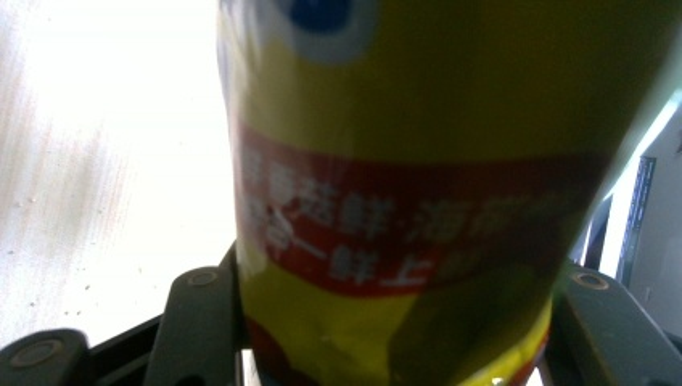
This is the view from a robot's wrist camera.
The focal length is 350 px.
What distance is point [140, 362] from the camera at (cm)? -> Roughly 6.7 cm.
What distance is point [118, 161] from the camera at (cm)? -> Roughly 18.3 cm.
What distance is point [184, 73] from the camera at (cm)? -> Roughly 20.7 cm.
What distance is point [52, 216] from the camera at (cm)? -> Roughly 16.3 cm.
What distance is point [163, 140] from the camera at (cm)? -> Roughly 20.2 cm.
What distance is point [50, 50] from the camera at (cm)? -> Roughly 15.2 cm.
